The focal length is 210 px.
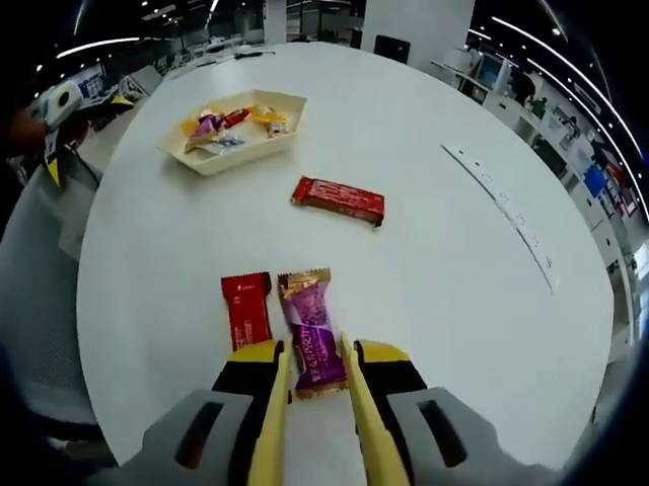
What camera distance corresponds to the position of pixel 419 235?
187 mm

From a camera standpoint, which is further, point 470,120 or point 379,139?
point 470,120

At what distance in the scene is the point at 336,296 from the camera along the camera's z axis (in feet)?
0.51

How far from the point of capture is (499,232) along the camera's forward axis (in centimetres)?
19.7

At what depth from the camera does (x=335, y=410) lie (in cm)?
11.4

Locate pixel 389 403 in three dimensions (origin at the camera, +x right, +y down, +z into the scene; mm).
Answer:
(24, 54, 57)

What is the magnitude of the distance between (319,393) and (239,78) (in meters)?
0.71

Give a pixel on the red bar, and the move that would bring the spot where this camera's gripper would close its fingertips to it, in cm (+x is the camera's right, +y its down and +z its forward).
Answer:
(339, 198), offset (0.5, -9.9, 5.9)

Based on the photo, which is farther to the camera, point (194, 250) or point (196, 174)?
point (196, 174)

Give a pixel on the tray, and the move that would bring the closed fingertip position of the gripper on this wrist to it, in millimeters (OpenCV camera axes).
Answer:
[272,130], offset (-73, -207, 112)

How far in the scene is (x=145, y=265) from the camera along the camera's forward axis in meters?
0.16

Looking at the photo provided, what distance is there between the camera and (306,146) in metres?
0.25

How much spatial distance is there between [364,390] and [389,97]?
515 mm

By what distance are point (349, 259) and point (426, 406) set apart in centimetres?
12.8

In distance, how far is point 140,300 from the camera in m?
0.14

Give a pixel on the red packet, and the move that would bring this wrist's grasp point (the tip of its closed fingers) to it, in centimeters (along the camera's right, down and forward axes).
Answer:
[246,309], offset (-6.2, -1.3, 0.9)

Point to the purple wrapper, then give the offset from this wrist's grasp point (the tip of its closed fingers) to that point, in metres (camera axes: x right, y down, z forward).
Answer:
[311,341], offset (-0.017, 0.003, -0.003)

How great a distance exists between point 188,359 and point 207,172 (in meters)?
0.18

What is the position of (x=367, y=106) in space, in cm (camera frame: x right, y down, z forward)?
(8.7, -26.3, 32.9)

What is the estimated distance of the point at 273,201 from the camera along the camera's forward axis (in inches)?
7.82

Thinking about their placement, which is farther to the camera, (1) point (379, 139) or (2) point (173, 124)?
(2) point (173, 124)
